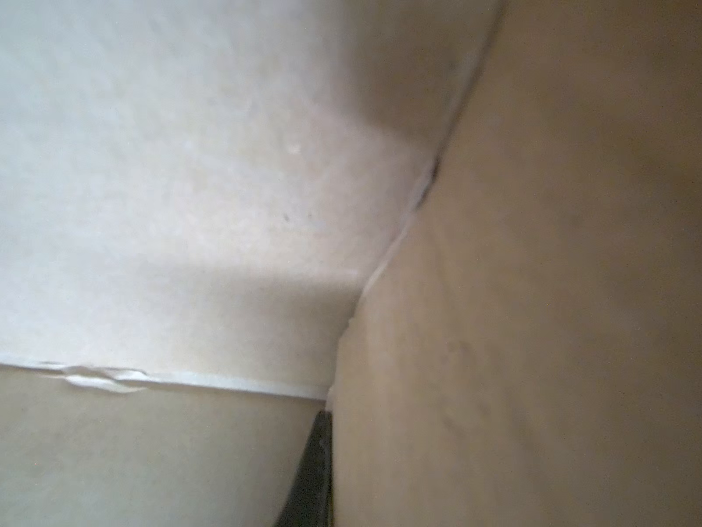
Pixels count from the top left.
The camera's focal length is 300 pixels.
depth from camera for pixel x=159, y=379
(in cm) 12.4cm
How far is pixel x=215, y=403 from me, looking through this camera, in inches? 4.9in
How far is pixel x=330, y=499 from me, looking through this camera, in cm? 7.5cm
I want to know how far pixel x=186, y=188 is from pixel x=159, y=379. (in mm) 99mm
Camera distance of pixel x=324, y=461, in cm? 7.2cm
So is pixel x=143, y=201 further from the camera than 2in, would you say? yes
